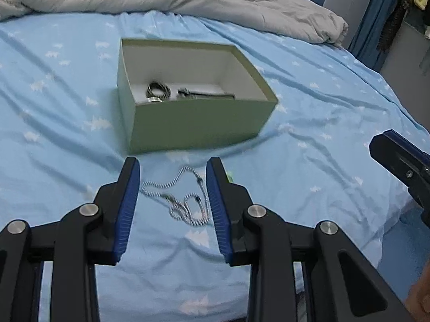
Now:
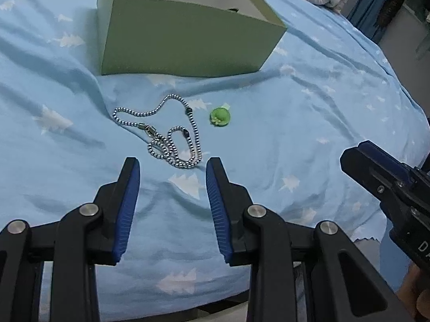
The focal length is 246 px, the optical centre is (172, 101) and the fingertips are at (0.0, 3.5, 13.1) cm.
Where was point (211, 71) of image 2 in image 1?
[217, 142]
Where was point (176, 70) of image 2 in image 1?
[188, 146]
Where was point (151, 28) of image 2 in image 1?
[167, 121]
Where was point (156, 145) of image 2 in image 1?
[175, 209]
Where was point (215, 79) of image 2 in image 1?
[221, 149]
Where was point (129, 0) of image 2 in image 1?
[148, 105]
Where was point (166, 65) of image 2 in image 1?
[180, 143]
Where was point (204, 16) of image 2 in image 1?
[208, 107]
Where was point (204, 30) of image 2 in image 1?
[209, 116]
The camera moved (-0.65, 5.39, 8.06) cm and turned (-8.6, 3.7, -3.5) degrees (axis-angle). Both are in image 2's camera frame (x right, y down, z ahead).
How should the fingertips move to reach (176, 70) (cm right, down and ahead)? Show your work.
Match in image 1: (188, 146)
Lens distortion: small
Corrected for the turn = (188, 146) rotated by (8.6, -3.7, 3.5) degrees = (170, 109)
Parallax in y = 109 - 70 = 39 px
Pixels from centre = 109 - 101 = 8 px
Depth = (focal length * move down - pixels from centre * move ahead) / parallax = (246 * 5.39 - 8 * 8.06) / 39 = (1325.94 - 64.48) / 39 = 1261.46 / 39 = 32.3 cm
Right of the camera = (x - centre x) * depth / focal length = (176 - 172) * 32.3 / 246 = 0.5 cm
Down from the camera = (y - centre y) * depth / focal length = (70 - 101) * 32.3 / 246 = -4.1 cm
Offset = (right, down, depth) - fingertips = (0.5, -4.1, 32.3) - (0.0, 3.5, 13.1) = (0.5, -7.6, 19.2) cm
Would closing now pinch that exact spot? no
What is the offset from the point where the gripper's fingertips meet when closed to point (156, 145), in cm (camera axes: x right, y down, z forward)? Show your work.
Match in image 1: (175, 209)
Lens distortion: too large to triangulate
Depth ≈ 24.9 cm
Right of the camera = (x - centre x) * depth / focal length = (156 - 172) * 24.9 / 246 = -1.6 cm
Down from the camera = (y - centre y) * depth / focal length = (145 - 101) * 24.9 / 246 = 4.5 cm
Offset = (right, down, depth) - fingertips = (-1.6, 4.5, 24.9) - (0.0, 3.5, 13.1) = (-1.6, 1.0, 11.8) cm
Would closing now pinch that exact spot? no
